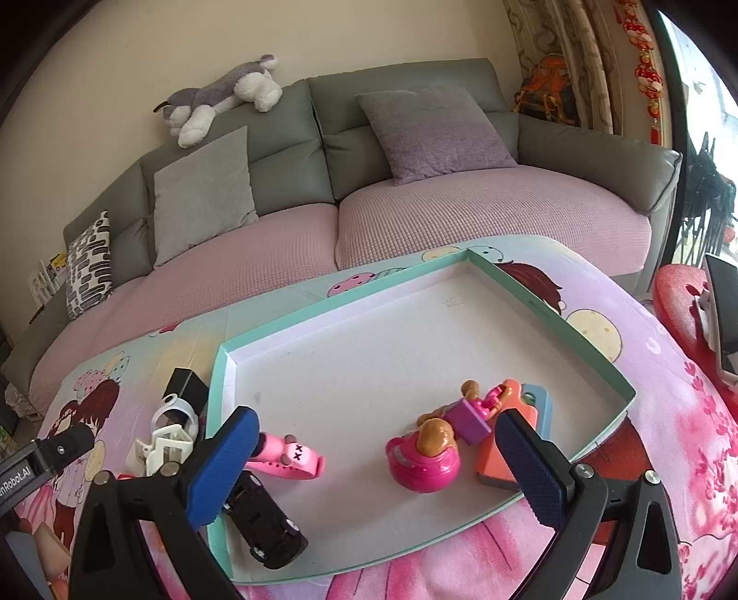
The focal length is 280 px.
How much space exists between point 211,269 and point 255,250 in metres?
0.11

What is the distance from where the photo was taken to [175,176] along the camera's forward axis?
69.3 cm

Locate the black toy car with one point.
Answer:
(263, 522)

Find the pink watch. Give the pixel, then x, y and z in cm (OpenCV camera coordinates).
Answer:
[286, 462], at (-4.9, 7.7, 14.3)

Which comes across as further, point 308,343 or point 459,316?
point 308,343

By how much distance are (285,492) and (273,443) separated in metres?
0.05

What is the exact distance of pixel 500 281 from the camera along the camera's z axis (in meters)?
0.26

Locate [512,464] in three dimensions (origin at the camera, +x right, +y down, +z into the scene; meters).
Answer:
(0.051, 0.050, 0.086)

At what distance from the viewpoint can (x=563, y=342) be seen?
0.19m

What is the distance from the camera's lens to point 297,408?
223 millimetres

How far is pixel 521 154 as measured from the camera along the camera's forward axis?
812mm

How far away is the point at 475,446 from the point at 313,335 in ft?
0.62

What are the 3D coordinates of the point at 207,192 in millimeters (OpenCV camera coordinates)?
(-518, -416, 700)

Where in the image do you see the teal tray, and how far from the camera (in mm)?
(548,319), 205 mm

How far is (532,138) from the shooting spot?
743 millimetres

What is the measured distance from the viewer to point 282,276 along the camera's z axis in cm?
46.0

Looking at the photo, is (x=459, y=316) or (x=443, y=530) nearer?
(x=443, y=530)

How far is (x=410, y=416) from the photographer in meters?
0.20

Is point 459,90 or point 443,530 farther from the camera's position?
point 459,90

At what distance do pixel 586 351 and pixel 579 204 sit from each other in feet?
1.63

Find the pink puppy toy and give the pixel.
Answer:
(428, 455)

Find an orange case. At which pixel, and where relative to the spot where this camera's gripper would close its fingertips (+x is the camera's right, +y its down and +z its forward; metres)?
(490, 459), offset (0.064, 0.039, 0.009)
